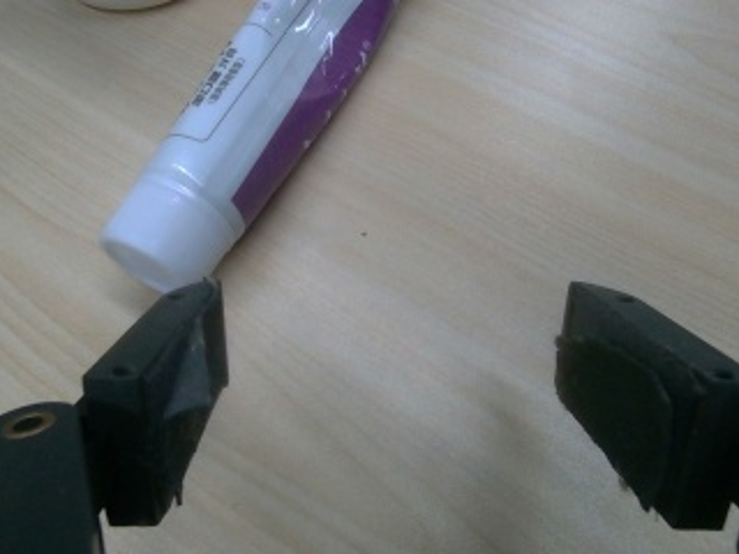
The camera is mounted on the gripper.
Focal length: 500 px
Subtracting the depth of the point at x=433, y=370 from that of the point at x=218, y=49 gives 5.2 cm.
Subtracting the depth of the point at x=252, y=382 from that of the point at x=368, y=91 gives 4.6 cm.
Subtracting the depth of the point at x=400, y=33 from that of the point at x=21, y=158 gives -2.9 cm.
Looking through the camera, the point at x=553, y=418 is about 12.6 cm away.
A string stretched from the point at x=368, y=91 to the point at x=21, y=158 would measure 11.8 cm.
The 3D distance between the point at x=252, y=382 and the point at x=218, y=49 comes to 12.6 cm.
